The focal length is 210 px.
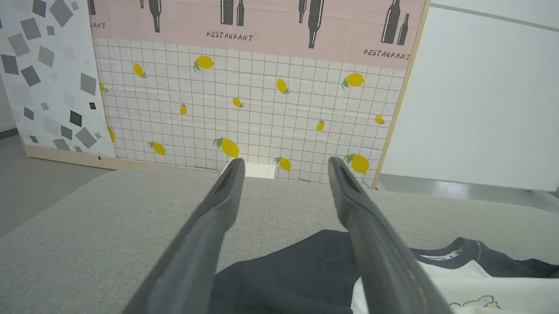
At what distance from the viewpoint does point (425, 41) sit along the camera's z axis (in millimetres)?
887

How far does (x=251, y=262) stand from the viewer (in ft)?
0.866

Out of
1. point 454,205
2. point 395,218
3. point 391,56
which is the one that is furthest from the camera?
point 391,56

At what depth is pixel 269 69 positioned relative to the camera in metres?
0.838

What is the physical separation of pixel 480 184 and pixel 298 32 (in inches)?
49.38

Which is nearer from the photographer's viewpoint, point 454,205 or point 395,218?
point 395,218

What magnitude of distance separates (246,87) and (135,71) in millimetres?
463

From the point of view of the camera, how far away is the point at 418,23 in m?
0.738

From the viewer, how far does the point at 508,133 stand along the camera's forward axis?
3.282 ft

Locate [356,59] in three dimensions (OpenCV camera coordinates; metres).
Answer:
(0.300, -0.335, 0.800)

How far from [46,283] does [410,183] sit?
1362mm

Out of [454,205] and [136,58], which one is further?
[136,58]

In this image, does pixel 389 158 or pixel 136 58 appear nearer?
pixel 136 58

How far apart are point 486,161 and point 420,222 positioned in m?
1.100

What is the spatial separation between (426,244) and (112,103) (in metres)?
1.189

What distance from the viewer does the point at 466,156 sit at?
1.065 m

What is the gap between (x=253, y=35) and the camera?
794mm

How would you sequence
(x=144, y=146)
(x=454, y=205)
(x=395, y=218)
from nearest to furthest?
1. (x=395, y=218)
2. (x=454, y=205)
3. (x=144, y=146)

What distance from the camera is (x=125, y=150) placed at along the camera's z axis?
1028 millimetres

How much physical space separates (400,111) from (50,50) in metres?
1.564

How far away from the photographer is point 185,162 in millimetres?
1029

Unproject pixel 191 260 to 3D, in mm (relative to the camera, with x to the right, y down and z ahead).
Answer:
(-25, 33, 62)

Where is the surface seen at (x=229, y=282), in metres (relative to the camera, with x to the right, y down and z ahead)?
(-0.053, 0.151, 0.237)
